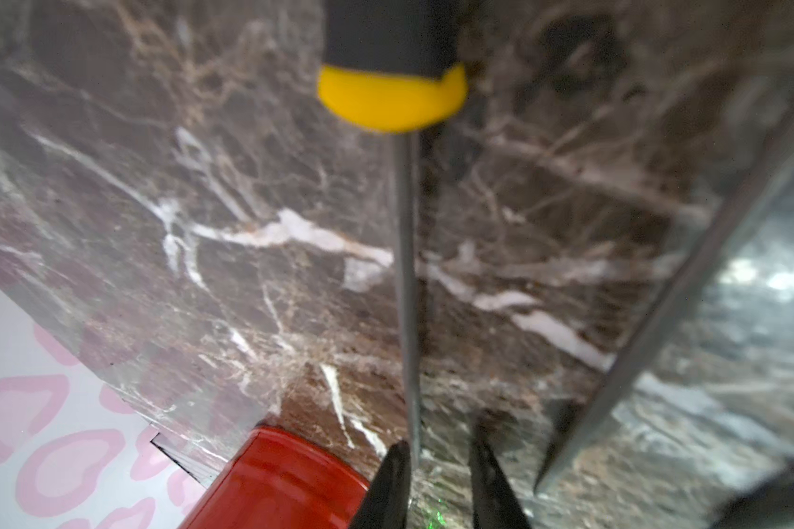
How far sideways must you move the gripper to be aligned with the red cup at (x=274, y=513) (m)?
0.069 m left
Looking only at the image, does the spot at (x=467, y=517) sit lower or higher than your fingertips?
lower
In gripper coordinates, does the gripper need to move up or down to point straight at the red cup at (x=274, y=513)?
down
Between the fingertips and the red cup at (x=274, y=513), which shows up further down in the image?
the red cup at (x=274, y=513)
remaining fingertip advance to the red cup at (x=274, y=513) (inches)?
approx. 0.6 in
